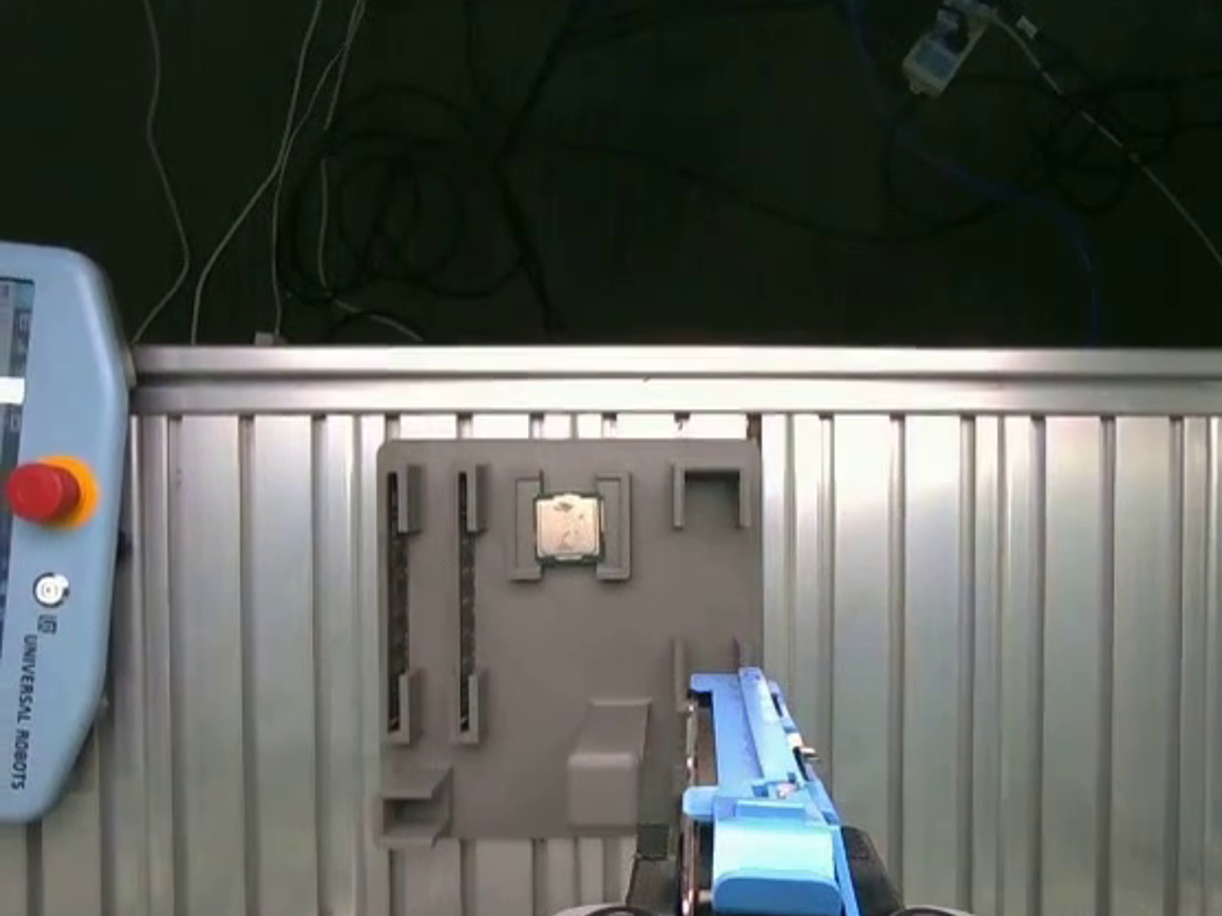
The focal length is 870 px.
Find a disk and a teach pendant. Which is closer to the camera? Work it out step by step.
Disk: at (760, 859), depth ≈ 12.5 cm
Teach pendant: at (45, 562), depth ≈ 43.8 cm
Depths: 12.5 < 43.8
Answer: disk
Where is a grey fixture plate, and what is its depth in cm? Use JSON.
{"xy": [569, 637], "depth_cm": 47.2}
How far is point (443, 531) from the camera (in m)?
0.466
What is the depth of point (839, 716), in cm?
48.7
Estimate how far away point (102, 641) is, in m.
0.446
